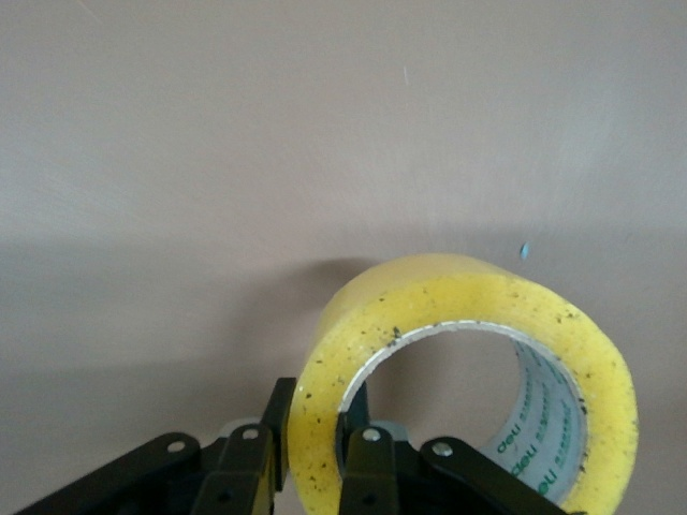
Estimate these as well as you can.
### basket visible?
no

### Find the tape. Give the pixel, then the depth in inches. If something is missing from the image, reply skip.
x=472, y=311, 5 inches

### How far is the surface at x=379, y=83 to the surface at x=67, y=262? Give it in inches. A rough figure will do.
7

